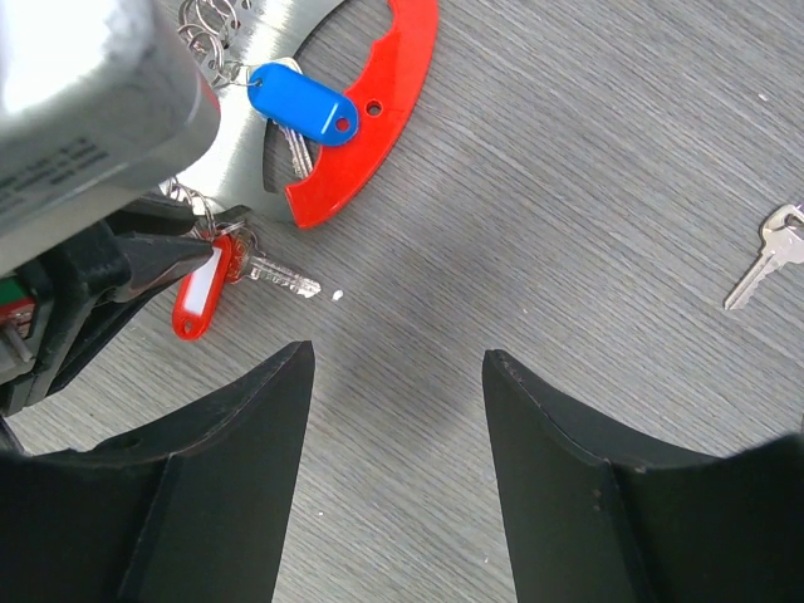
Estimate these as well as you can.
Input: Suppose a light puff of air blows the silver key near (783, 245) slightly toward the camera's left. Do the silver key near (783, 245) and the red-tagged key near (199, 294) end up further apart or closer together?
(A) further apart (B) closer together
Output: (B) closer together
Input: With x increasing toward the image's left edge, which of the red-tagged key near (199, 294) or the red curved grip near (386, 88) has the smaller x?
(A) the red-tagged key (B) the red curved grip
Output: (B) the red curved grip
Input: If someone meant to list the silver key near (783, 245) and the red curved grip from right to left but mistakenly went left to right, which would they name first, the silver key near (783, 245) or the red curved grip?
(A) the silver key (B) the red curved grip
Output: (B) the red curved grip
